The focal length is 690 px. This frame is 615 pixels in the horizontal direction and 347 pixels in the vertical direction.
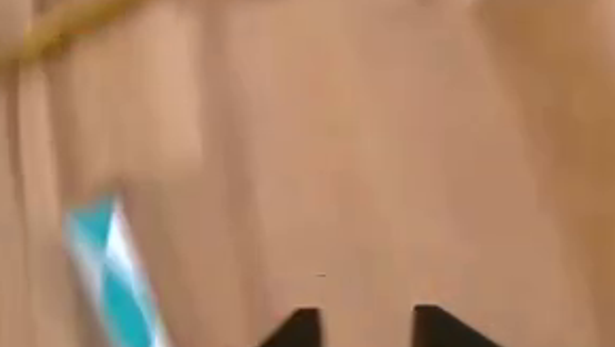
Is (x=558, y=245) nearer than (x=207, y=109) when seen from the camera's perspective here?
Yes

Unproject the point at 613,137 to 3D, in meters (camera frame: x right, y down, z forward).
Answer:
(0.084, -0.010, 0.191)

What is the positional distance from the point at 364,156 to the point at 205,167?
0.045 metres

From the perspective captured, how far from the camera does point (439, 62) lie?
20.2cm

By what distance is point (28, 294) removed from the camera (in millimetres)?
184

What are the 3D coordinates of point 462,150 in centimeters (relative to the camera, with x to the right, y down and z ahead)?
(4.3, -0.6, 19.2)

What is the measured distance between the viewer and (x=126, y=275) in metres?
0.183

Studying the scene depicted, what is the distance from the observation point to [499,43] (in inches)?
8.00

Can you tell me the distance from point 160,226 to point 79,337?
3.6 centimetres

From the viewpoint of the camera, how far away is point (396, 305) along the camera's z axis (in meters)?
0.177

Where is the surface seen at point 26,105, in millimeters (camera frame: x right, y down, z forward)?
(-83, -20, 205)

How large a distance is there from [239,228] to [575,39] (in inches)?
4.37

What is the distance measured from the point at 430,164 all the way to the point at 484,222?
2.1cm

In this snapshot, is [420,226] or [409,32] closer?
[420,226]

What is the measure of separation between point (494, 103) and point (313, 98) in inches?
2.01

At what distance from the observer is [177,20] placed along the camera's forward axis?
0.213m

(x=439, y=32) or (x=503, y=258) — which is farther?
(x=439, y=32)

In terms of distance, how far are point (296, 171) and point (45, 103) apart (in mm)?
78

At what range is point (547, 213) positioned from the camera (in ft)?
0.603

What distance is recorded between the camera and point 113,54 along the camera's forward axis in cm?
21.0

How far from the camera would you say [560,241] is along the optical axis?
0.181 meters
